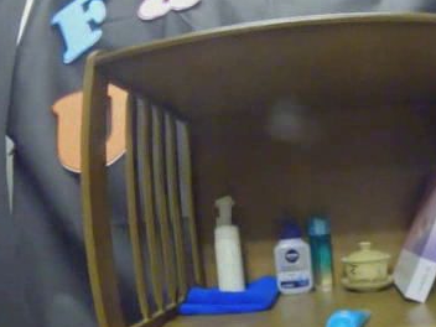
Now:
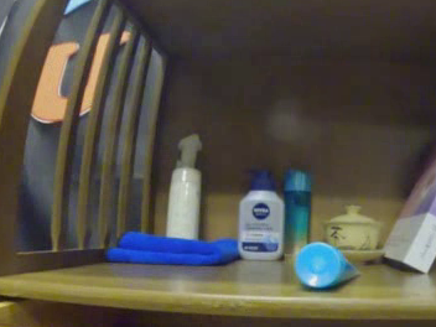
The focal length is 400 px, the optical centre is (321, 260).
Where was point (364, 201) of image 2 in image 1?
[374, 235]
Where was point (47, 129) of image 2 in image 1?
[79, 176]
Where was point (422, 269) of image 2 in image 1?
[421, 300]
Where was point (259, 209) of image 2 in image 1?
[290, 255]
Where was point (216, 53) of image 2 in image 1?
[230, 116]
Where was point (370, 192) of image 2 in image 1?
[378, 226]
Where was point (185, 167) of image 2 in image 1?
[224, 225]
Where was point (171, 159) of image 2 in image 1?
[210, 215]
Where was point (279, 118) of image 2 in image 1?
[294, 170]
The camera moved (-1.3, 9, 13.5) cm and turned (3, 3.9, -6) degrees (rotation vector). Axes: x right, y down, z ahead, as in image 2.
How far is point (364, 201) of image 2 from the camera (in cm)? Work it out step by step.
Same point in image 1: (374, 235)
Lens distortion: too large to triangulate
Depth by eye: about 57.3 cm
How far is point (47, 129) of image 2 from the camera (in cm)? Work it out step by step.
Same point in image 1: (79, 176)
Lens distortion: too large to triangulate
Depth by eye: about 80.3 cm
